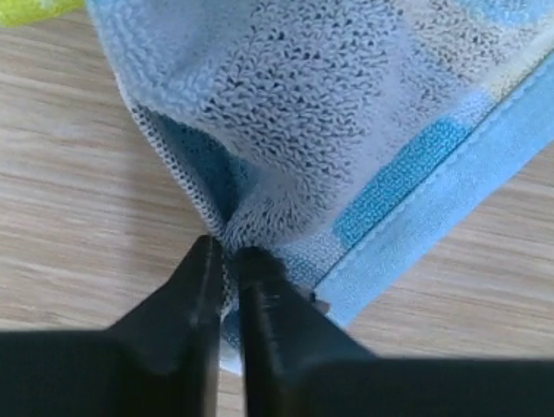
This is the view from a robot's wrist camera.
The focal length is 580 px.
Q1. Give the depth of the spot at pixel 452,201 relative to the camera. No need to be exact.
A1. 14 centimeters

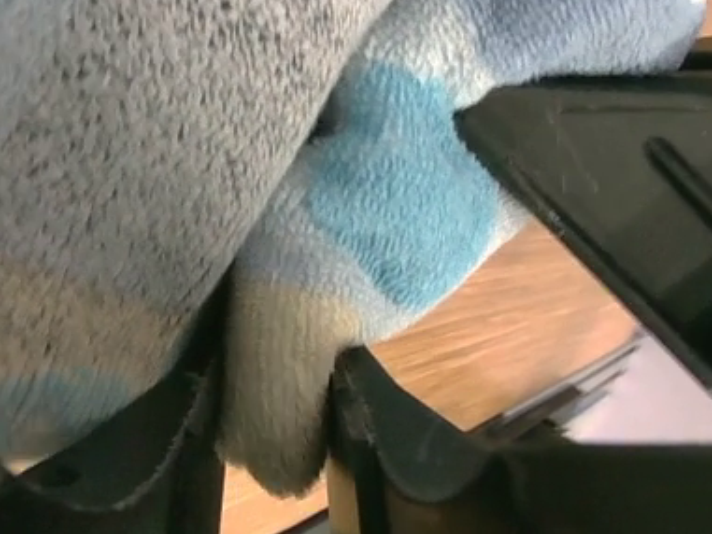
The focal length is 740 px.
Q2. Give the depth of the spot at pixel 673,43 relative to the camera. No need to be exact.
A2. 14 centimeters

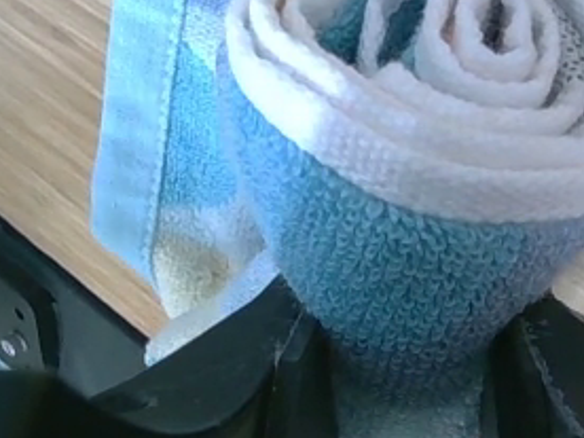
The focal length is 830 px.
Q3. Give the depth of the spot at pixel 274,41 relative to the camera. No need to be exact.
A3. 9 centimeters

